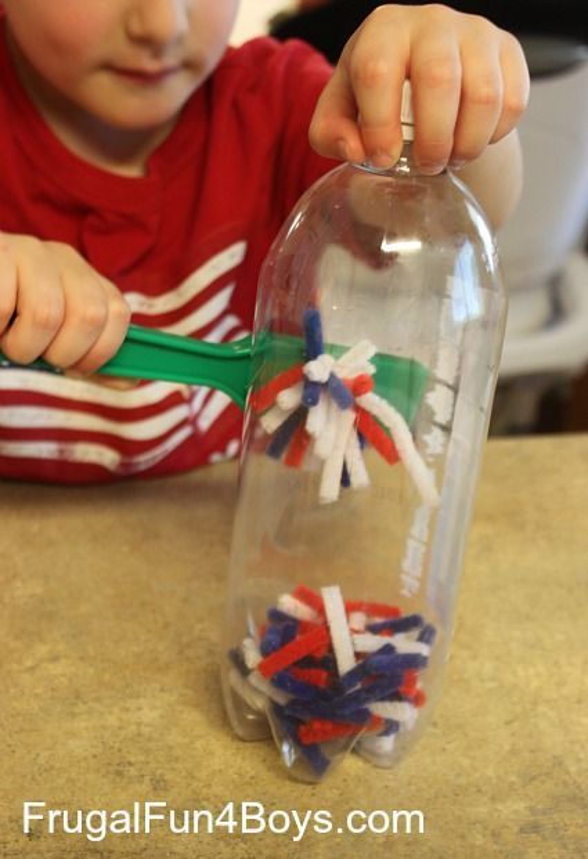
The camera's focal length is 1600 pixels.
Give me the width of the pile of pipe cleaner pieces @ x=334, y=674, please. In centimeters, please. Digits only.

8.5

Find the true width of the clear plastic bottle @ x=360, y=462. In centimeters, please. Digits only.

10.8

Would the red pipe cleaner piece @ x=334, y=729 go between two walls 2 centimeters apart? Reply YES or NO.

YES.

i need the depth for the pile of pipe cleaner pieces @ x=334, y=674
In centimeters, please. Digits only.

70.9

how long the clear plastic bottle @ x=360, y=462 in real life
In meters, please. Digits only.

0.311

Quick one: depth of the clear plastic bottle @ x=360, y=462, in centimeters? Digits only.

71.6

